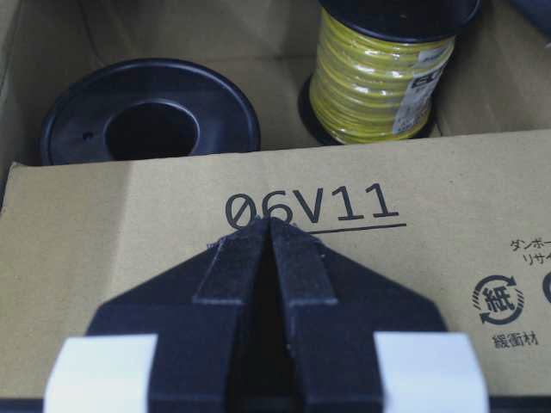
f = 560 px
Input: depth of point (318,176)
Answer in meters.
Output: 0.179
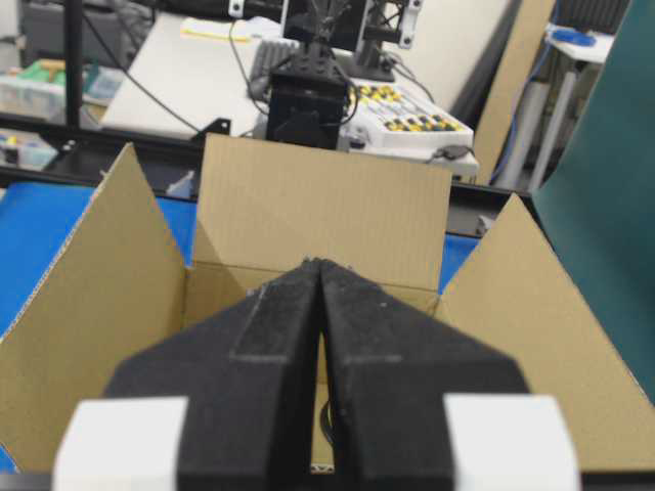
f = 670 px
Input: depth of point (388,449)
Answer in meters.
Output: 0.078
